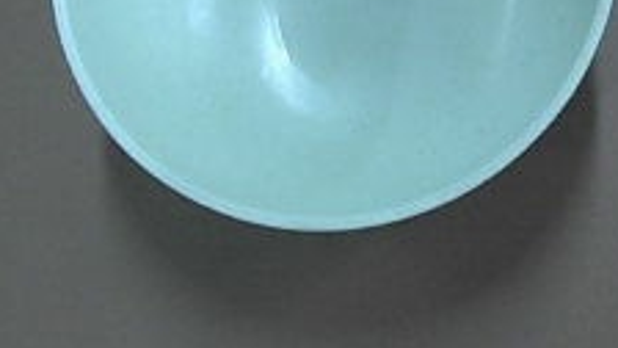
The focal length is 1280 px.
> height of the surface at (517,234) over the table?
approx. 0.000 meters
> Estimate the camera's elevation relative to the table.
approx. 0.337 meters
